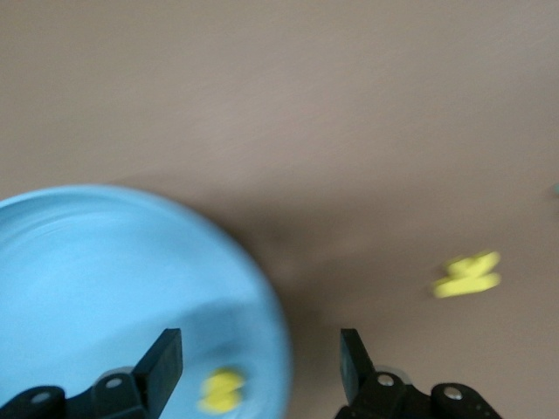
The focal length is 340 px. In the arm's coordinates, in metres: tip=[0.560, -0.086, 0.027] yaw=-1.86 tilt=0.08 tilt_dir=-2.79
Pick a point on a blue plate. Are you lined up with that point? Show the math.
Blue plate: at (107, 266)
Where the gripper would land: (261, 323)
Offset right in the picture ≈ -0.083 m
Offset up in the picture ≈ 0.032 m
Picture right, in the arm's axes = (cos(yaw), sin(yaw)) = (cos(-1.86), sin(-1.86)) = (-0.285, -0.958)
Picture up, in the arm's axes = (-sin(yaw), cos(yaw)) = (0.958, -0.285)
Move = offset right × picture right + offset up × picture up = -0.083 × (-0.285, -0.958) + 0.032 × (0.958, -0.285) = (0.054, 0.070) m
Target = tip + move = (0.560, -0.086) + (0.054, 0.070) = (0.614, -0.016) m
Length of the move = √(0.054² + 0.070²) = 0.088 m
Lined up (within 0.02 m)? 0.088 ≥ 0.02, so no
